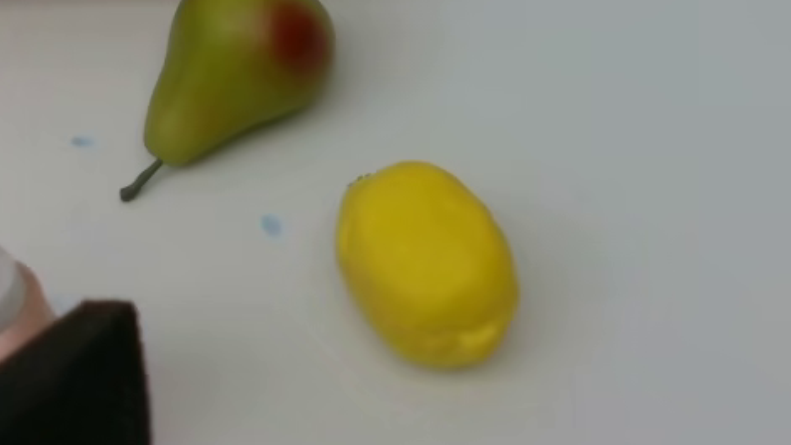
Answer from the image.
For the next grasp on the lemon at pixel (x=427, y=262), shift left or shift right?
left

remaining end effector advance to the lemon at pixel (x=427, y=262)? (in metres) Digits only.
0.212

